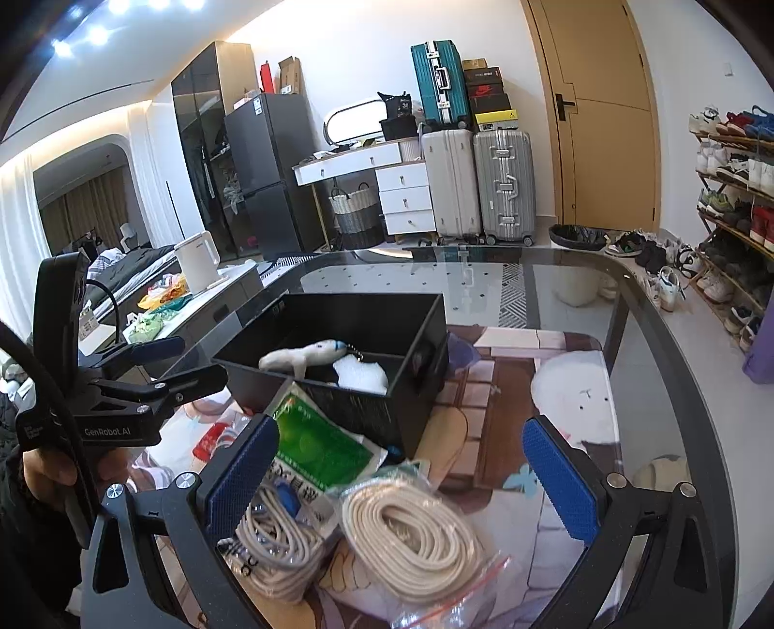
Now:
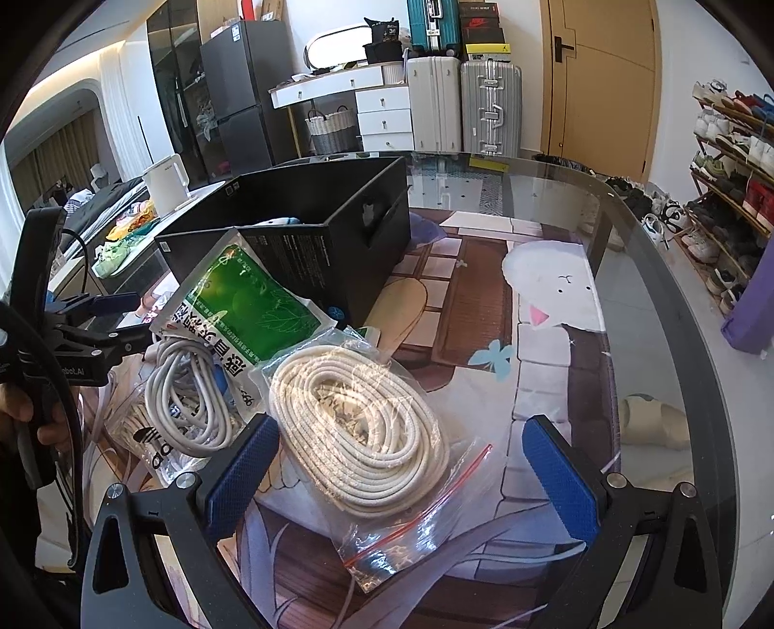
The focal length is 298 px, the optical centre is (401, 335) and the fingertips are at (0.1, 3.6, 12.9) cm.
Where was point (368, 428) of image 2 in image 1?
[420, 542]
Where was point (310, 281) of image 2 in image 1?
[372, 429]
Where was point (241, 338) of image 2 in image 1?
[311, 473]
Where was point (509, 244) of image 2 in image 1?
[536, 362]
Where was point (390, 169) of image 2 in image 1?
[433, 313]
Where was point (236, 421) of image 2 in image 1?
[312, 536]
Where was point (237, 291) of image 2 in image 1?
[302, 434]
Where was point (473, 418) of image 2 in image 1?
[505, 534]
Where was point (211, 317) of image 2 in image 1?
[285, 459]
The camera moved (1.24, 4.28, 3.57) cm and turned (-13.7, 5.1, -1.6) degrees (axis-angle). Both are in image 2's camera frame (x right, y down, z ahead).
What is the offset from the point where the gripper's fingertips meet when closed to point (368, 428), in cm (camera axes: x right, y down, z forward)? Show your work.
Same point in image 1: (420, 542)
Lens distortion: too large to triangulate
Estimated depth: about 11.1 cm
Right of the camera: about -1.3 cm
Down from the camera: about 3.6 cm
From the fingertips = (right, down, depth) - fingertips = (-1.3, 3.6, 11.1) - (0.1, 3.6, 12.9) = (-1.4, 0.0, -1.8) cm
Between the fingers? yes
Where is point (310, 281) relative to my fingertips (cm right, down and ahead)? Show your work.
Same point in image 1: (372, 429)
Lens distortion: too large to triangulate
Estimated depth: about 15.2 cm
Right of the camera: about -4.9 cm
Down from the camera: about -2.9 cm
From the fingertips = (right, down, depth) - fingertips = (-4.9, -2.9, 15.2) - (0.1, 3.6, 12.9) = (-5.0, -6.5, 2.3) cm
Between the fingers? no
